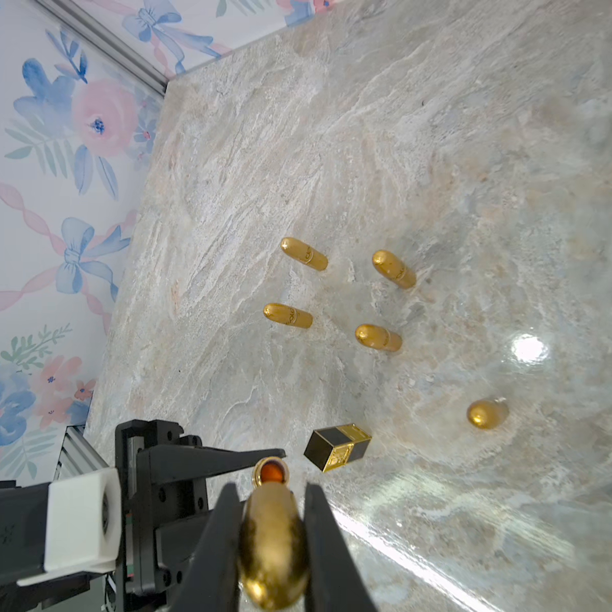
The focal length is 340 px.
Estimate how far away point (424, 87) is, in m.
0.356
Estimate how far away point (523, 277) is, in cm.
27.5
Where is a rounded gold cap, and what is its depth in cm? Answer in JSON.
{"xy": [274, 540], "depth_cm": 7.3}
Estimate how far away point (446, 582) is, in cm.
27.3
